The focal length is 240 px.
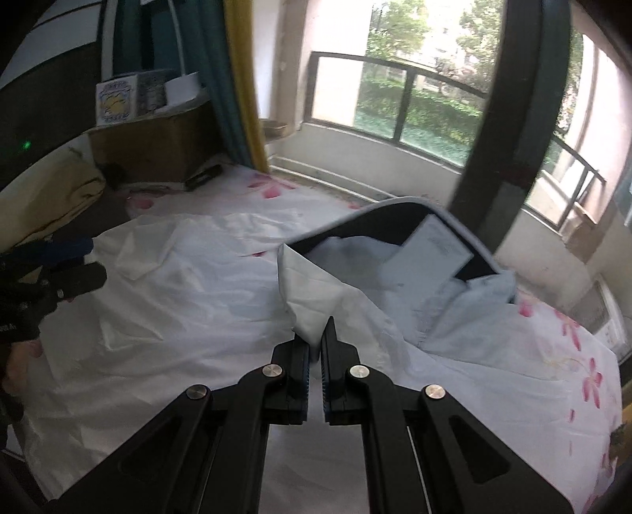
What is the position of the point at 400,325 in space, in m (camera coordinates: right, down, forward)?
(0.078, 0.058, 0.209)

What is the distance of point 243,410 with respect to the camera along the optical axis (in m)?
0.058

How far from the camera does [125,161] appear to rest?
333 mm

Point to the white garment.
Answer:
(312, 293)

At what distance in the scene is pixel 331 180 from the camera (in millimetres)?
1806

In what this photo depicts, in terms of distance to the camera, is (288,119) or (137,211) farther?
(288,119)

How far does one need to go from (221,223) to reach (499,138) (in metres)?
0.408

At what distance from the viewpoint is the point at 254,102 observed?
307 mm

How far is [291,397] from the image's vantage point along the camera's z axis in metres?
0.071

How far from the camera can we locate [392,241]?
257mm

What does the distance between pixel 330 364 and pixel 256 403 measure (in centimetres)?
3.2

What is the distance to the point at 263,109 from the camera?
1485 mm

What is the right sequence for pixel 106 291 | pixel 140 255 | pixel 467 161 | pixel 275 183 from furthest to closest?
pixel 275 183
pixel 467 161
pixel 140 255
pixel 106 291

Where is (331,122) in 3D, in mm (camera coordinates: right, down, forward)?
(125, -1100, 1681)

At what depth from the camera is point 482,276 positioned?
216 millimetres

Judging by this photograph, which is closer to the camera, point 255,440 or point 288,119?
point 255,440

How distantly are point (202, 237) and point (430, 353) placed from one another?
0.293 meters

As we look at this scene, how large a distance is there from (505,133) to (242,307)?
0.399 m
